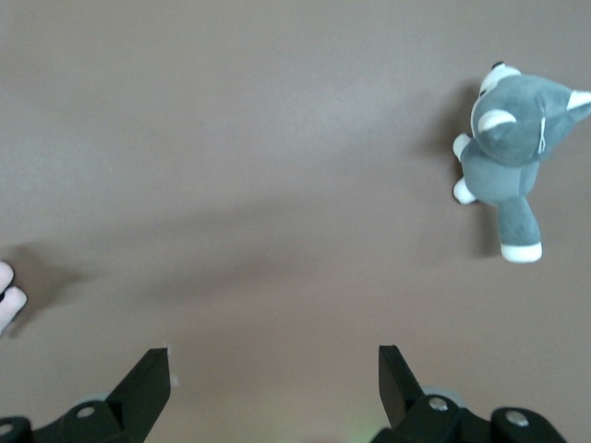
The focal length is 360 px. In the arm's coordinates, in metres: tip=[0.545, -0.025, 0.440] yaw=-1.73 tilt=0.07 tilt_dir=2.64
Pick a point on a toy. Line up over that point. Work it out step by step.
Toy: pixel (524, 114)
Going straight down, the gripper lands at: (294, 211)
Offset right in the picture ≈ 0.281 m
Offset up in the picture ≈ 0.137 m
Picture right, in the arm's axes = (cos(yaw), sin(yaw)) = (cos(-1.73), sin(-1.73)) = (-0.159, -0.987)
Picture up, in the arm's axes = (-sin(yaw), cos(yaw)) = (0.987, -0.159)
Move = offset right * picture right + offset up * picture up = 0.281 * (-0.159, -0.987) + 0.137 * (0.987, -0.159) = (0.091, -0.299) m
Target = tip + move = (0.545, -0.025) + (0.091, -0.299) = (0.636, -0.324) m
Length of the move = sqrt(0.091^2 + (-0.299)^2) = 0.313 m
Lined up already (within 0.02 m)? 0.313 >= 0.02, so no
